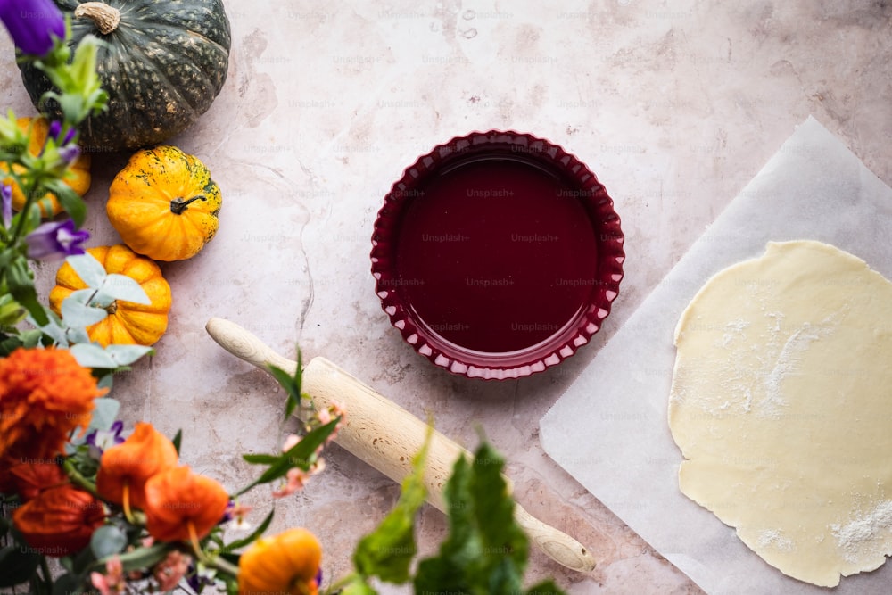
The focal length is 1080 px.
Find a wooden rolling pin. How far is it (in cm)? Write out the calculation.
Location: (387, 433)
Endpoints: (210, 318), (593, 567)
Size in the image = √((593 − 210)² + (567 − 318)²) = 457 px
Physical size ≈ 42.3 cm
Depth = focal length × physical size / size in the image = 1080 × 42.3 / 457 = 100.0 cm
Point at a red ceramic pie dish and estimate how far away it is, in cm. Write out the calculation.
Location: (498, 255)
Endpoints: (376, 282), (619, 227)
Size in the image = √((619 − 376)² + (282 − 227)²) = 249 px
Physical size ≈ 24.4 cm
Depth = focal length × physical size / size in the image = 1080 × 24.4 / 249 = 105.8 cm
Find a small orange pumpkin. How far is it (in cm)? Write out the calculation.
Location: (119, 309)
Endpoints: (61, 266), (167, 322)
Size in the image = √((167 − 61)² + (322 − 266)²) = 120 px
Physical size ≈ 11.1 cm
Depth = focal length × physical size / size in the image = 1080 × 11.1 / 120 = 99.9 cm
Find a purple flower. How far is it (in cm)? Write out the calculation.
Location: (55, 241)
Endpoints: (28, 245), (89, 235)
Size in the image = √((89 − 28)² + (245 − 235)²) = 62 px
Physical size ≈ 4.0 cm
Depth = focal length × physical size / size in the image = 1080 × 4.0 / 62 = 69.7 cm
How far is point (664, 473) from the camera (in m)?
1.052
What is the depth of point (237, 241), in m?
1.067
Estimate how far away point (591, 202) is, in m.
1.038
